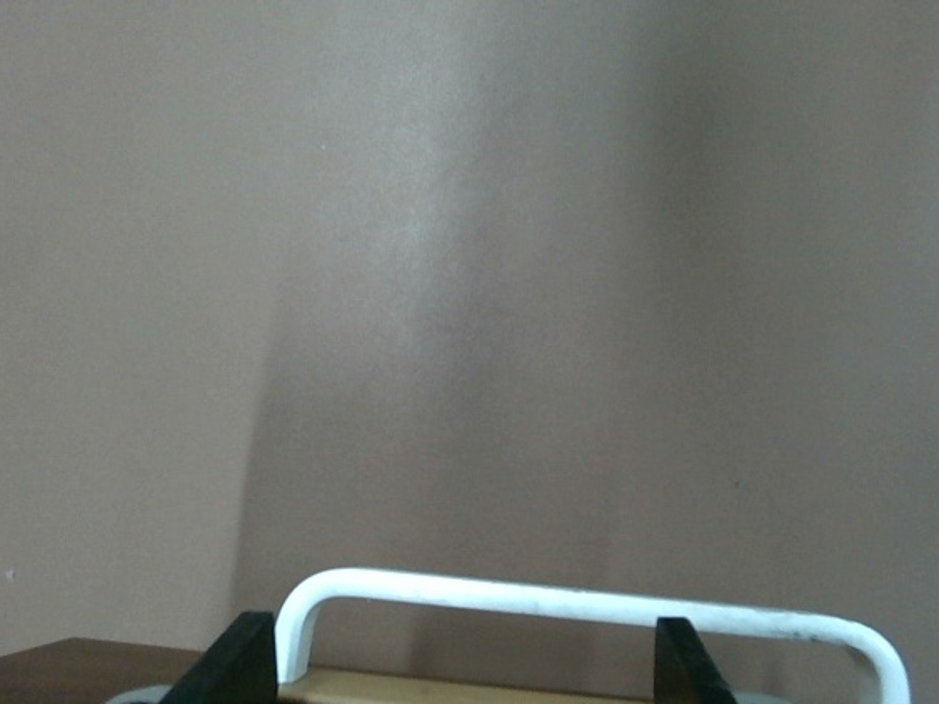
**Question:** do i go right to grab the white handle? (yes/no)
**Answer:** Yes.

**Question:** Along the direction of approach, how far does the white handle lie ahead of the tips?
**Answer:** 2.5 centimeters.

